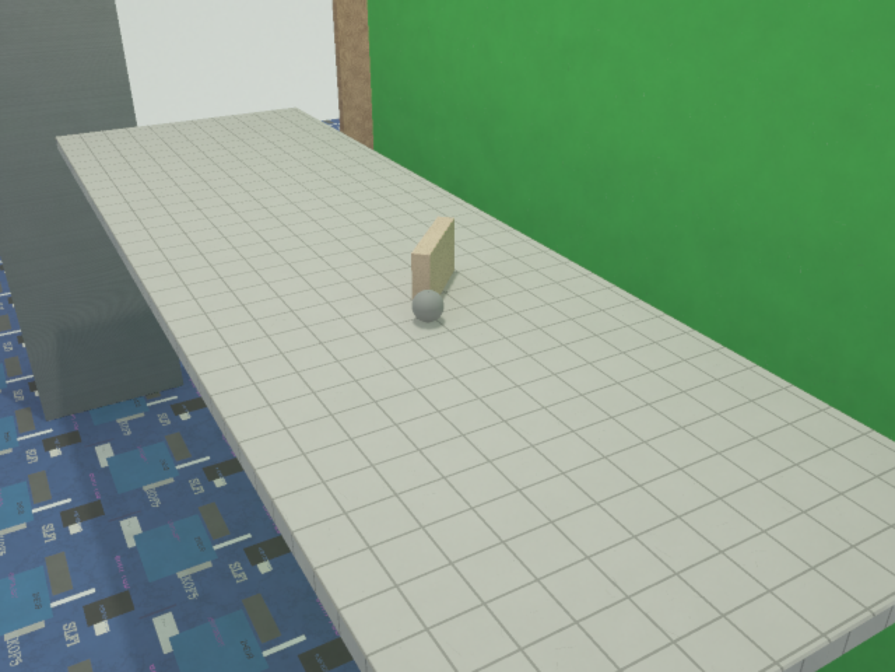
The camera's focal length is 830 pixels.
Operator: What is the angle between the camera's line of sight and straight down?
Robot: approximately 62°
